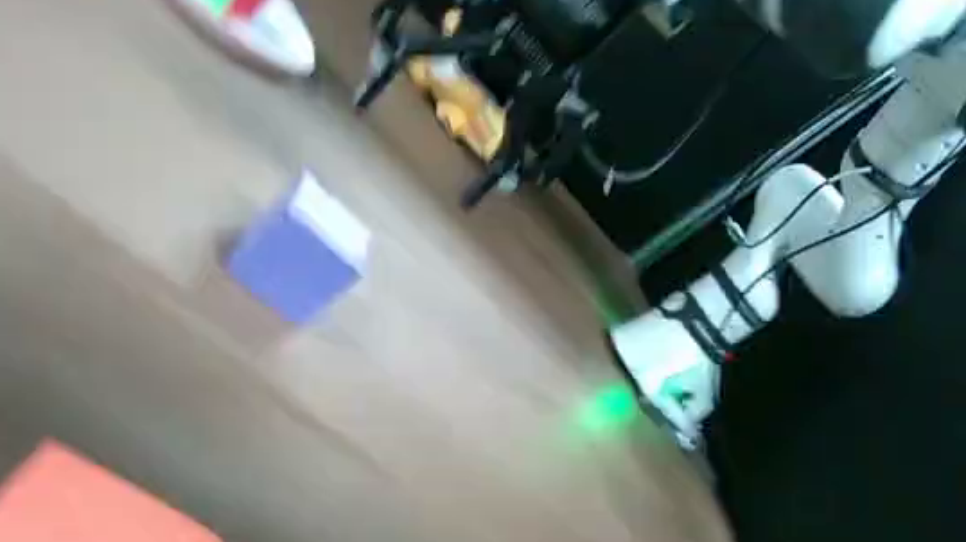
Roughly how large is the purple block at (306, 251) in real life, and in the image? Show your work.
True size ≈ 7.9 cm
Edges: (259, 297), (348, 211)
Size in the image = √((348 - 259)² + (297 - 211)²) = 124 px
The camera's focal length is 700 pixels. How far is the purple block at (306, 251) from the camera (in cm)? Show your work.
Depth = focal length × true size / size in the image = 700 × 7.9 / 124 = 44.6 cm
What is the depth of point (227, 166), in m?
0.497
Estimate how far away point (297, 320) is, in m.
0.452
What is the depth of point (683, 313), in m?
1.040
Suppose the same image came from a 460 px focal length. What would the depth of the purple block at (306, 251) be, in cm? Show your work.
Depth = focal length × true size / size in the image = 460 × 7.9 / 124 = 29.3 cm
